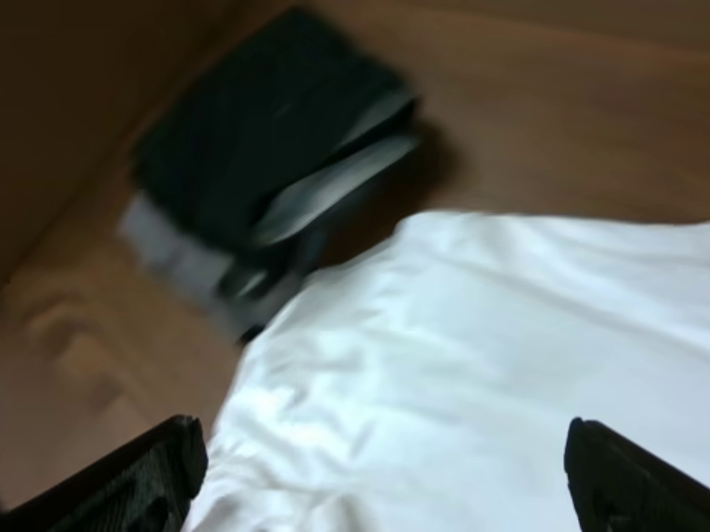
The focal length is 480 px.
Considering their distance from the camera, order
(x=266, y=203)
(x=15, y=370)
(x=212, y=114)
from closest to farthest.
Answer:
(x=266, y=203), (x=212, y=114), (x=15, y=370)

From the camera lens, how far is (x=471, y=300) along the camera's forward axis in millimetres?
437

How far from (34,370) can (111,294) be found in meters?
0.134

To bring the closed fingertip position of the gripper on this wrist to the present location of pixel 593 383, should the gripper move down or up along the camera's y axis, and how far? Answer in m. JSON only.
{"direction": "down", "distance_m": 0.059}

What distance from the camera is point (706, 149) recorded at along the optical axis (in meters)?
0.407

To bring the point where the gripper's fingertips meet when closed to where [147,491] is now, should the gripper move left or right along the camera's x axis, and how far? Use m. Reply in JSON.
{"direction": "left", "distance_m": 0.038}

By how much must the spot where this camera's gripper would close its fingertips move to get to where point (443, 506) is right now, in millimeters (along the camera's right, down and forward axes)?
(64, 156, 280)

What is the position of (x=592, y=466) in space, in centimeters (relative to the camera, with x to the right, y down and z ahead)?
(4.2, 3.5, 8.2)

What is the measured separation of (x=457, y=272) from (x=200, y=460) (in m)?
0.380

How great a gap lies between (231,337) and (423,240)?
0.729 feet

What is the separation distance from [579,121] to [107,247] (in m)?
0.616

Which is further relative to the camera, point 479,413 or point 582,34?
point 582,34

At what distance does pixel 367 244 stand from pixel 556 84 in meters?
0.267

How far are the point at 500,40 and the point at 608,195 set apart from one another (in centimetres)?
25.1

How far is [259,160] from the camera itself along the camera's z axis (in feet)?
1.572

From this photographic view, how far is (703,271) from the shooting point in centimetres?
36.8

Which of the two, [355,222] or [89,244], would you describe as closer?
[355,222]

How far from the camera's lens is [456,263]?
1.508 feet

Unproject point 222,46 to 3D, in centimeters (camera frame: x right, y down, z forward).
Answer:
(-21.3, -35.6, 78.8)

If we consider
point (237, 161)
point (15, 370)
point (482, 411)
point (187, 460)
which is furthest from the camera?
point (15, 370)

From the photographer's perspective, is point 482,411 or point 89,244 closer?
point 482,411

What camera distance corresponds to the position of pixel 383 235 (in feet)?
1.662

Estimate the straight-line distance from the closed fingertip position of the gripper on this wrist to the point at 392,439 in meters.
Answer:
0.339

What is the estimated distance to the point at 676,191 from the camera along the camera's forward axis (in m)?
0.403

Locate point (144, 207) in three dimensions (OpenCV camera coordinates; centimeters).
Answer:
(-23.1, -6.5, 54.2)

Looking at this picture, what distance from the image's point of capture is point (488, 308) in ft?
1.403

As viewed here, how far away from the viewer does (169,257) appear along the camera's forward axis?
1.667ft
